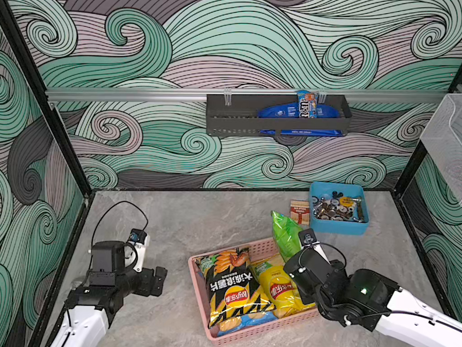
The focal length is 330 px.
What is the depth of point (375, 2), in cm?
81.1
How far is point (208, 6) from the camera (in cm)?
81.7
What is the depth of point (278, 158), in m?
1.190
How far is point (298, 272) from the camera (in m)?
0.552
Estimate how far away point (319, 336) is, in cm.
88.4
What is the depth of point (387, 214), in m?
1.172
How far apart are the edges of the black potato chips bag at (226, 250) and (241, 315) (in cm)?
18.2
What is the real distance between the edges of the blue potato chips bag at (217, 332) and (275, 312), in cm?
16.1
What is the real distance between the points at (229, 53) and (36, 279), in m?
0.844
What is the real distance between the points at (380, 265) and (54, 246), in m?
1.041
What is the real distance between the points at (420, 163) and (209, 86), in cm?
77.3
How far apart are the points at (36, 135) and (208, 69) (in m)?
0.537
